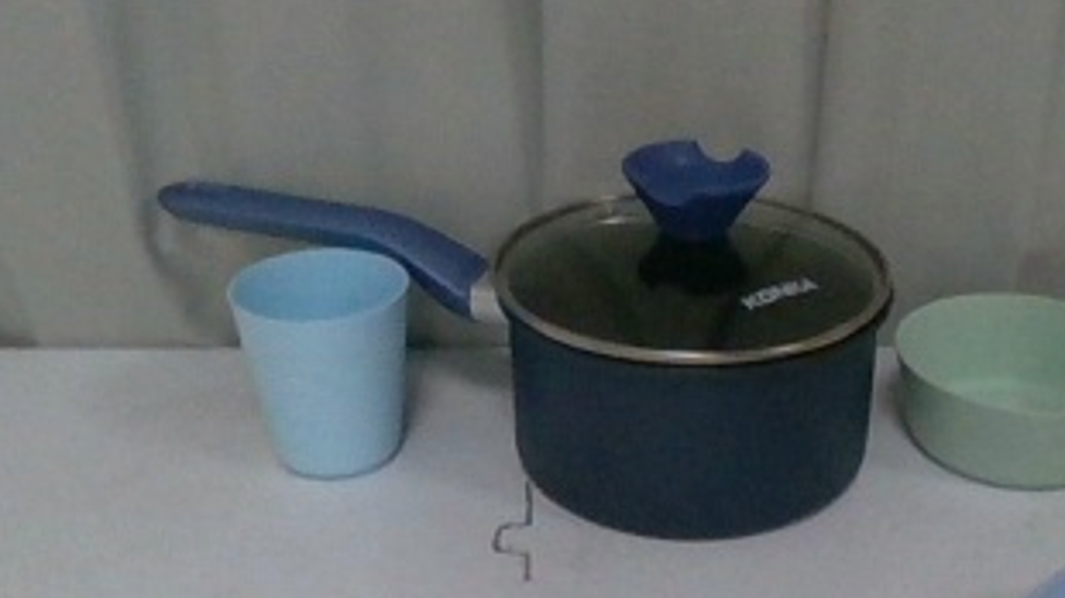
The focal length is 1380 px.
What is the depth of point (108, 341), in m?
0.696
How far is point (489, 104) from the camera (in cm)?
62.2
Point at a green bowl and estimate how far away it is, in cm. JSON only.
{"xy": [1004, 359], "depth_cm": 67.3}
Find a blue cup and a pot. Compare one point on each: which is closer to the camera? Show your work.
Blue cup: at (317, 307), depth ~ 61.3 cm
Pot: at (699, 417), depth ~ 53.2 cm
Compare the depths: 53.2 < 61.3
Answer: pot
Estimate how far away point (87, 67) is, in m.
0.601
